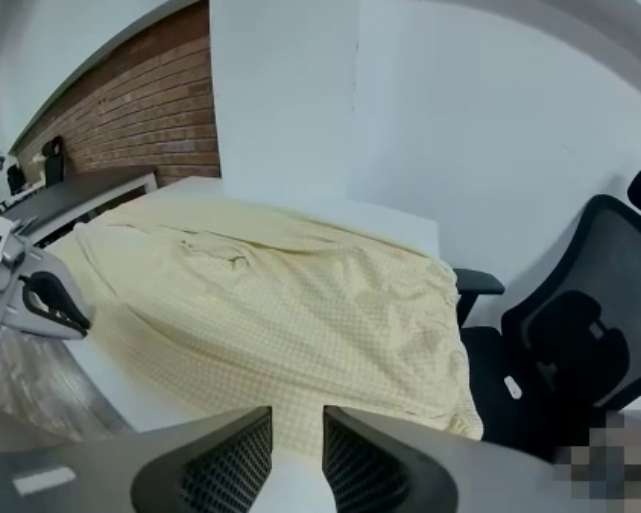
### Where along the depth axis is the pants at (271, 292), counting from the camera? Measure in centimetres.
26.7 centimetres.

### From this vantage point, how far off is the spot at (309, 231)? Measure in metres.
0.404 metres.

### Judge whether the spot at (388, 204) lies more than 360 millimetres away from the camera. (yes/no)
Yes.

